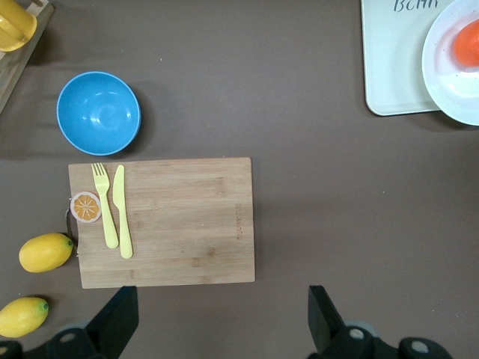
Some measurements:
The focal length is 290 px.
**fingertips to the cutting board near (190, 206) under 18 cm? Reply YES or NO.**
NO.

